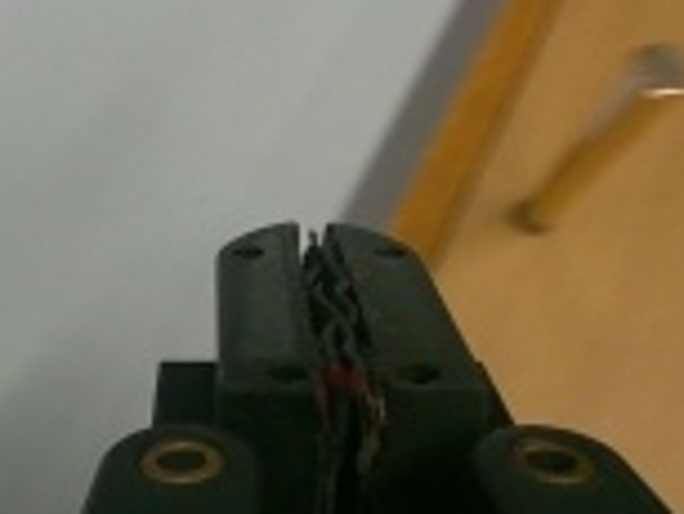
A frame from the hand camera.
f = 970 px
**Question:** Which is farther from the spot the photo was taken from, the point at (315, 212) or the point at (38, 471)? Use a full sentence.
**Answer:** Out of the point at (315, 212) and the point at (38, 471), the one further from the camera is the point at (315, 212).

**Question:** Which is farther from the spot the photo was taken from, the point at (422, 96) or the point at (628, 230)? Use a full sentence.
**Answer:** Out of the point at (422, 96) and the point at (628, 230), the one further from the camera is the point at (422, 96).

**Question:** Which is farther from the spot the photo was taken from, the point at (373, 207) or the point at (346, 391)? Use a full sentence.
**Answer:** Out of the point at (373, 207) and the point at (346, 391), the one further from the camera is the point at (373, 207).

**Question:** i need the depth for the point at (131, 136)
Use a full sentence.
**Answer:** The z-distance from the camera to the point at (131, 136) is 18.3 cm.

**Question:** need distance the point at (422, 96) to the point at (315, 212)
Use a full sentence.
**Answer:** The distance separating the point at (422, 96) and the point at (315, 212) is roughly 3.6 cm.

